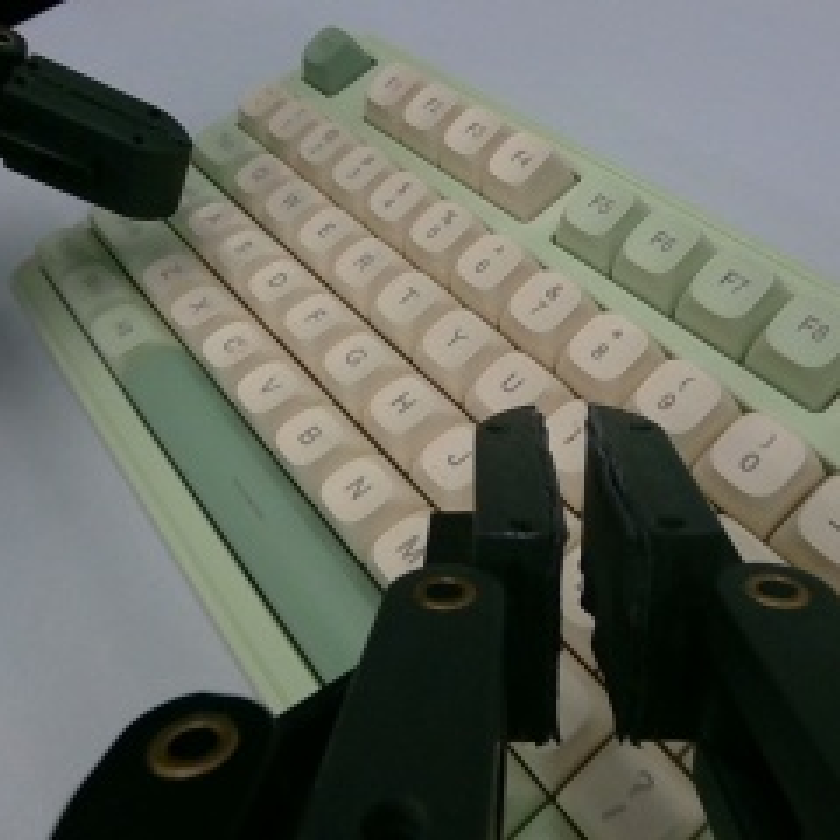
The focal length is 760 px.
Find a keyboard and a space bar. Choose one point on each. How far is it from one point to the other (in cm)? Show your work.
Keyboard: at (411, 271), depth ≈ 18.6 cm
Space bar: at (320, 589), depth ≈ 14.5 cm
Gap in the image plane ≈ 7.0 cm
Depth gap = 18.6 - 14.5 = 4.1 cm
Straight-line distance = sqrt(gap in the image plane^2 + depth gap^2) = sqrt(7.0^2 + 4.1^2) = 8.1 cm
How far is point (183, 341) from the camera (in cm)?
19.5
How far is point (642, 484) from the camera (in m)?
0.081
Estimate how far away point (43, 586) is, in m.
0.190
